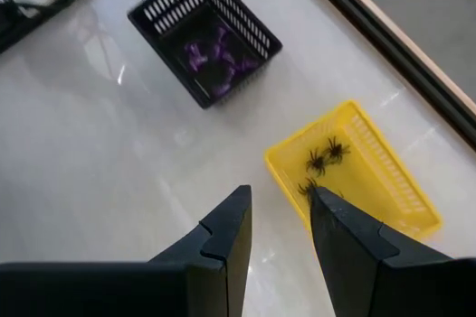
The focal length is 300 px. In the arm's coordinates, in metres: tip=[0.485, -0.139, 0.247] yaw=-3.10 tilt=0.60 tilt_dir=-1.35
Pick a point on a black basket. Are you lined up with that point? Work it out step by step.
Black basket: pixel (214, 42)
Where the gripper would land if it went straight down: (293, 217)
Gap right in the image ≈ -0.096 m
Gap up in the image ≈ 0.221 m
Image right, in the arm's axes = (cos(yaw), sin(yaw)) = (cos(-3.10), sin(-3.10)) = (-0.999, -0.042)
Image up, in the arm's axes = (-sin(yaw), cos(yaw)) = (0.042, -0.999)
Move = gap right × image right + gap up × image up = -0.096 × (-0.999, -0.042) + 0.221 × (0.042, -0.999) = (0.105, -0.217) m
Goal = tip + move = (0.485, -0.139) + (0.105, -0.217) = (0.590, -0.356) m
Length of the move = √(0.105² + (-0.217)²) = 0.241 m
Lined up (within 0.02 m)? 0.241 ≥ 0.02, so no
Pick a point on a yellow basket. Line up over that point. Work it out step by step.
Yellow basket: pixel (368, 178)
Where the gripper would land if it went straight down: (293, 217)
Gap right in the image ≈ 0.087 m
Gap up in the image ≈ 0.043 m
Image right, in the arm's axes = (cos(yaw), sin(yaw)) = (cos(-3.10), sin(-3.10)) = (-0.999, -0.042)
Image up, in the arm's axes = (-sin(yaw), cos(yaw)) = (0.042, -0.999)
Move = gap right × image right + gap up × image up = 0.087 × (-0.999, -0.042) + 0.043 × (0.042, -0.999) = (-0.085, -0.047) m
Goal = tip + move = (0.485, -0.139) + (-0.085, -0.047) = (0.400, -0.186) m
Length of the move = √((-0.085)² + (-0.047)²) = 0.097 m
Lined up already (within 0.02 m)? 0.097 ≥ 0.02, so no
